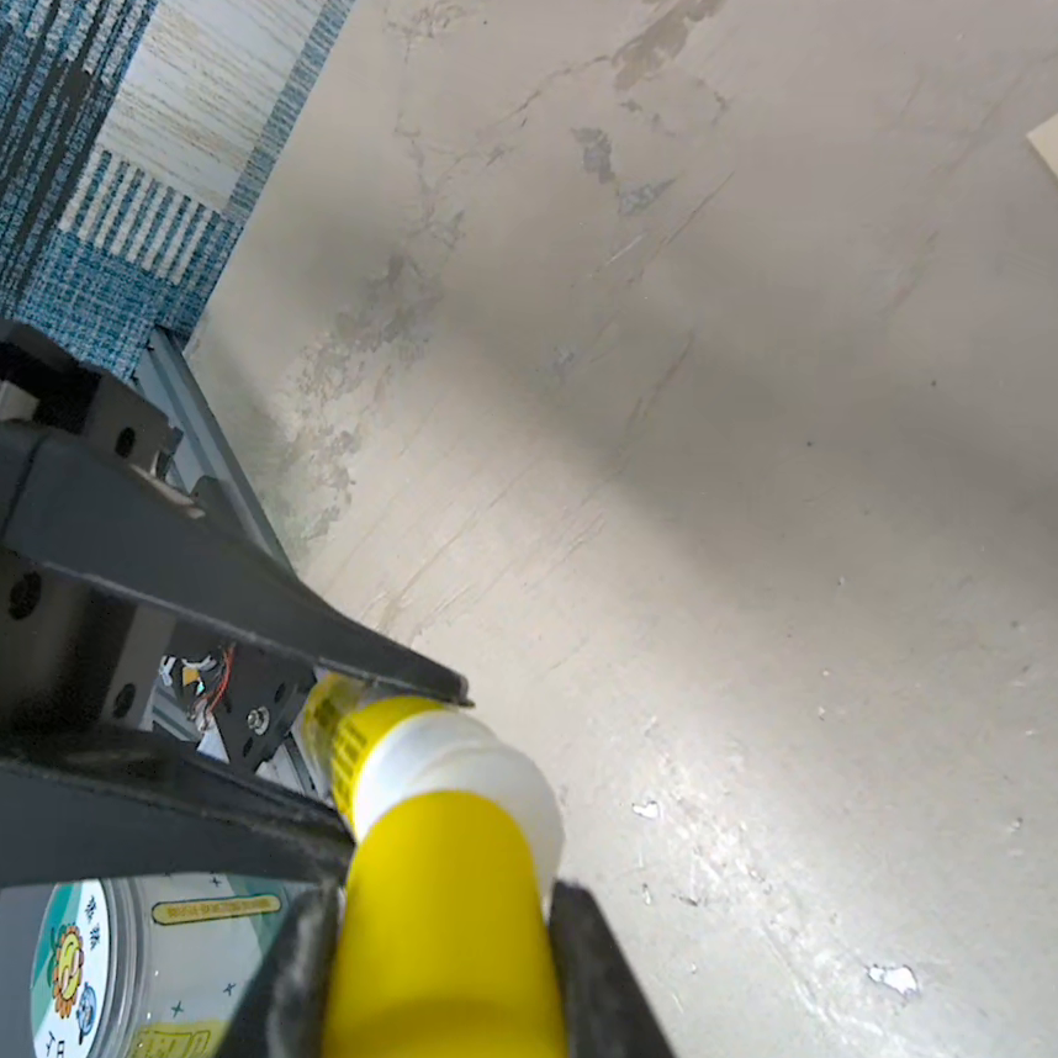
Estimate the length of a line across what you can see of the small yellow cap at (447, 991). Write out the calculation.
Actual span ≈ 2.2 cm
Endpoints: (332, 977), (559, 1006)
Apparent span = √((559 - 332)² + (1006 - 977)²) = 229 px
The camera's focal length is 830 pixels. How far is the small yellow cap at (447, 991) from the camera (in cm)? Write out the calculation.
Distance from the camera = focal length × actual span / apparent span = 830 × 2.2 / 229 = 8.0 cm
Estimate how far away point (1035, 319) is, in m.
0.228
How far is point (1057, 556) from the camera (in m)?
0.210
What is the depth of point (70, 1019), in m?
0.335
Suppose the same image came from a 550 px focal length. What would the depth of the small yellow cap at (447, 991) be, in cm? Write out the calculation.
Distance from the camera = focal length × actual span / apparent span = 550 × 2.2 / 229 = 5.3 cm
